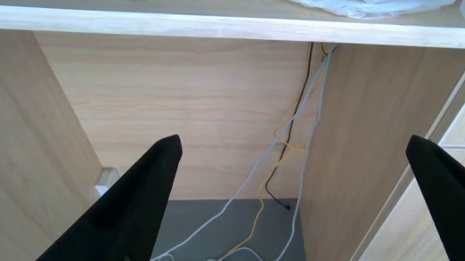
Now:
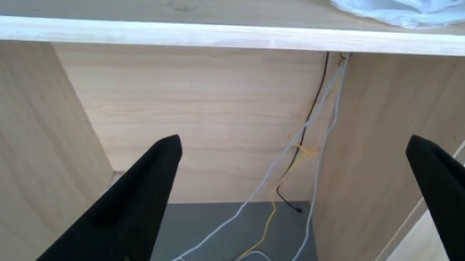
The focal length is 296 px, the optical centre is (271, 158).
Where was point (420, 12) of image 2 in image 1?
[365, 2]
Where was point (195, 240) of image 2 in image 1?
[184, 237]
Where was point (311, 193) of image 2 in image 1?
[298, 190]
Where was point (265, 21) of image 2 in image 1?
[214, 11]
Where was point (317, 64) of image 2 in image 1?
[301, 60]
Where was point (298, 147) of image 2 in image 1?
[285, 144]
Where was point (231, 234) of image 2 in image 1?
[219, 231]
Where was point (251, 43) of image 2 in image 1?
[201, 32]
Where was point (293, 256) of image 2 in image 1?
[281, 253]
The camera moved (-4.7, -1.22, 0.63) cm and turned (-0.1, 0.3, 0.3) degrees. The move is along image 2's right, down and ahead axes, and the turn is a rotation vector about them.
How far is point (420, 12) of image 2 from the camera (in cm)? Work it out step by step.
In image 1: (365, 2)
Lens distortion: small
With the camera's turn undone = (365, 2) rotated by (0.1, -0.3, -0.3) degrees = (363, 1)
Disparity in x = 363 - 420 = -57 px
Pixels from centre = 363 - 271 = 92 px
Depth = (focal length * move right - pixels from centre * move ahead) / disparity = (296 * (-4.7) - 92 * 0.63) / (-57) = (-1391.2 - 57.96) / (-57) = -1449.16 / (-57) = 25.4 cm
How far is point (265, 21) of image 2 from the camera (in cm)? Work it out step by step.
In image 1: (214, 11)
Lens distortion: small
With the camera's turn undone = (214, 11) rotated by (0.1, -0.3, -0.3) degrees = (212, 11)
Disparity in x = 212 - 265 = -53 px
Pixels from centre = 212 - 271 = -59 px
Depth = (focal length * move right - pixels from centre * move ahead) / disparity = (296 * (-4.7) - (-59) * 0.63) / (-53) = (-1391.2 - (-37.17)) / (-53) = -1354.03 / (-53) = 25.5 cm
